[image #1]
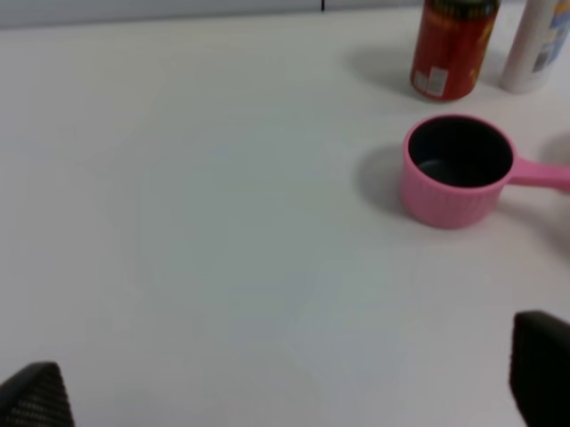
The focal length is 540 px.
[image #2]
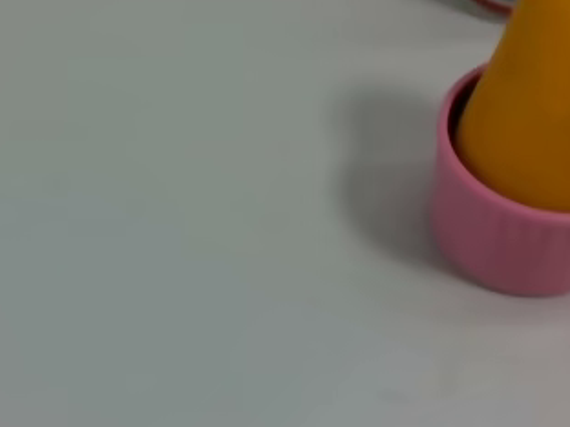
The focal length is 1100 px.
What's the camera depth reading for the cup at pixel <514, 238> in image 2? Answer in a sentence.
The camera's distance to the cup at pixel <514, 238> in image 2 comes out to 0.437 metres.
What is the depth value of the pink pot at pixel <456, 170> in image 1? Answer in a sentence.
The estimated depth of the pink pot at pixel <456, 170> in image 1 from the camera is 0.477 metres.
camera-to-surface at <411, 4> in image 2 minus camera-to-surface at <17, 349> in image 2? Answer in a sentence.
The range offset of the surface at <411, 4> in image 2 beyond the surface at <17, 349> in image 2 is 0.161 metres.
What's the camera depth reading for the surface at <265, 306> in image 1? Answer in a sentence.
The surface at <265, 306> in image 1 has a depth from the camera of 0.409 metres.
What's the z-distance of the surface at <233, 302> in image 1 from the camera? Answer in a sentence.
In camera coordinates, the surface at <233, 302> in image 1 has a depth of 0.411 metres.
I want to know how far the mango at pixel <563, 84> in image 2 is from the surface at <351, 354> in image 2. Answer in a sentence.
The distance from the mango at pixel <563, 84> in image 2 to the surface at <351, 354> in image 2 is 0.127 metres.
